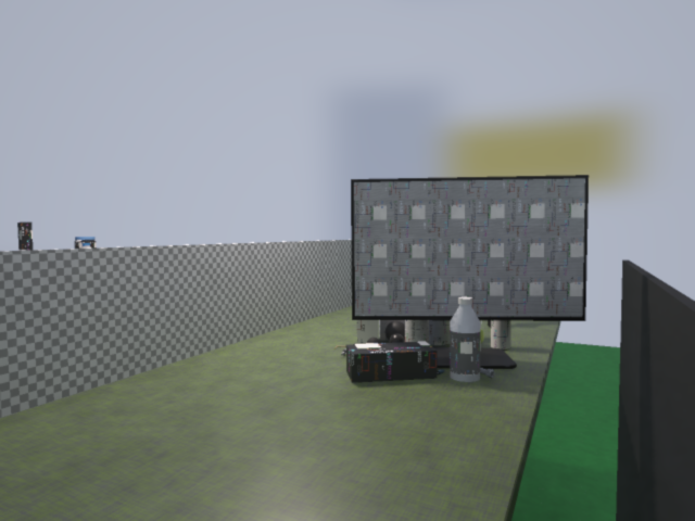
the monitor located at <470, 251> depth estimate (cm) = 116.6
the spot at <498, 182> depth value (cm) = 115.1
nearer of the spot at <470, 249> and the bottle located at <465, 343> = bottle located at <465, 343>
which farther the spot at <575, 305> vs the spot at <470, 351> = spot at <575, 305>
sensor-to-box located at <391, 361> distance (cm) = 101.6
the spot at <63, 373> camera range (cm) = 92.9
